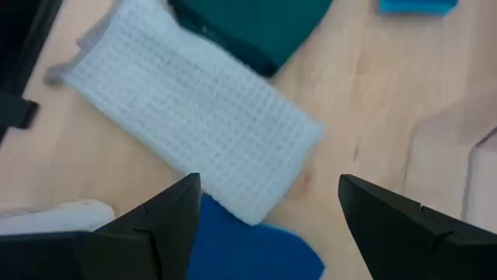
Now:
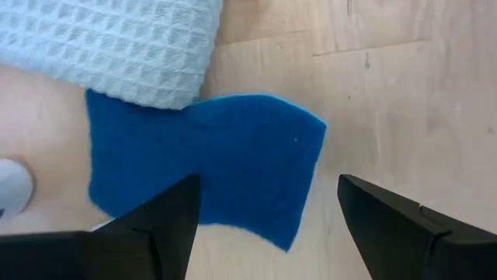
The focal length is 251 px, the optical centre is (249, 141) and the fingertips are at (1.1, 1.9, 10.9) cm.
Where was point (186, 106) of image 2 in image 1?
[255, 224]
